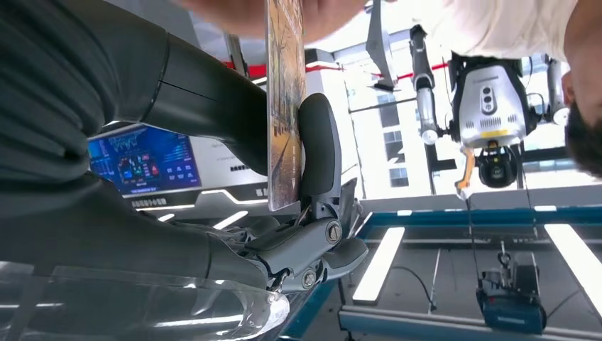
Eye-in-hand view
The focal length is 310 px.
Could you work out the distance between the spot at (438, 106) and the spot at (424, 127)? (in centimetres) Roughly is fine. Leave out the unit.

13

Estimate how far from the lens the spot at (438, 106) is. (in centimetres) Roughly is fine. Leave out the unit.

165

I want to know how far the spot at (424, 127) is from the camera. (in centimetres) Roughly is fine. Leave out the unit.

166

